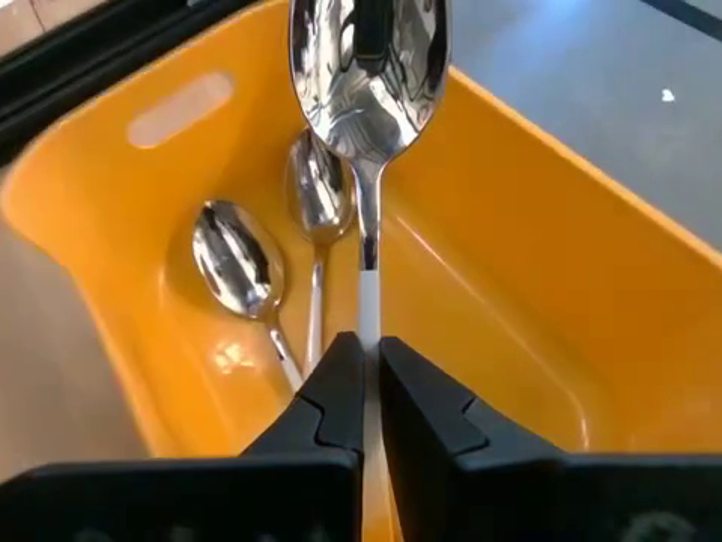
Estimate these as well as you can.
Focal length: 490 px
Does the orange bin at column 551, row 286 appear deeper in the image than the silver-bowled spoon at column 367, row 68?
Yes.
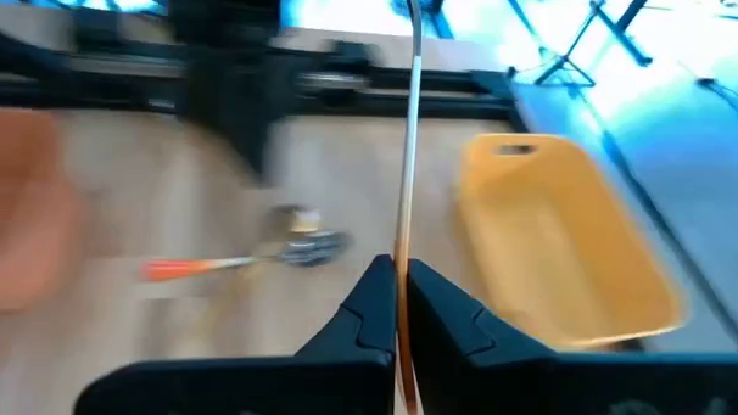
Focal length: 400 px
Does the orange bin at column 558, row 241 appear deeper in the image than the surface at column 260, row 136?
Yes.
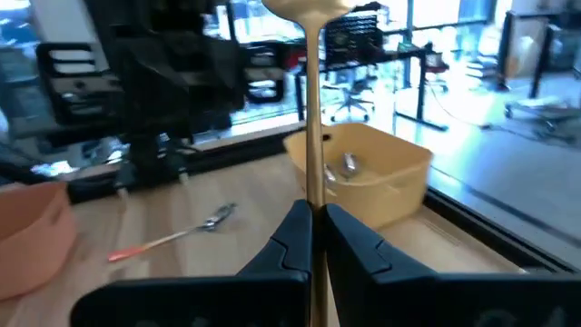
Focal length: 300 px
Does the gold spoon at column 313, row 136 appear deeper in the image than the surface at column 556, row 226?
No.
